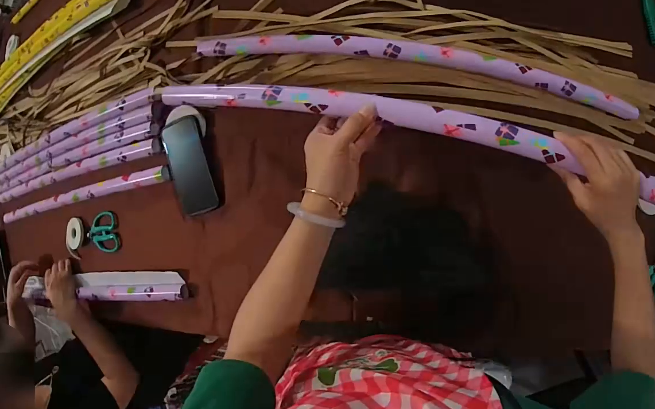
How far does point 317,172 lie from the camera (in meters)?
0.371

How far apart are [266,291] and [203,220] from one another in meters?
0.291

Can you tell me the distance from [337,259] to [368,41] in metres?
0.334

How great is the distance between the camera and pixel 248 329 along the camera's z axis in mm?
354

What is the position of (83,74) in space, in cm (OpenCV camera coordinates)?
(-53.7, -31.4, 60.7)

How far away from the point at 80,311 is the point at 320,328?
602mm

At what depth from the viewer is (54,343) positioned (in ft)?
6.084

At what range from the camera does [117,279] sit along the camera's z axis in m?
0.651

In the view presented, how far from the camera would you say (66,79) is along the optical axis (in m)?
0.621

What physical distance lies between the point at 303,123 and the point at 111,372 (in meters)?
0.703

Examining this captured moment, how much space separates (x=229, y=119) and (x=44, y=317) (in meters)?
2.778

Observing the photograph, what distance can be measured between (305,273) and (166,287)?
375 millimetres

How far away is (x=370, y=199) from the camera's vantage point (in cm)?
52.6

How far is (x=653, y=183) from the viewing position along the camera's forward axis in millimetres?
278

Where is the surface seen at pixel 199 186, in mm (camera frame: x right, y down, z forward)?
(-218, -37, 576)

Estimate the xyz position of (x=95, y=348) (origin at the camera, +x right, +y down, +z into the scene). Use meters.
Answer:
(-0.568, 0.312, 0.658)

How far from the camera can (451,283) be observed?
21.65 inches

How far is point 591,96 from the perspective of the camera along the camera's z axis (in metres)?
0.402
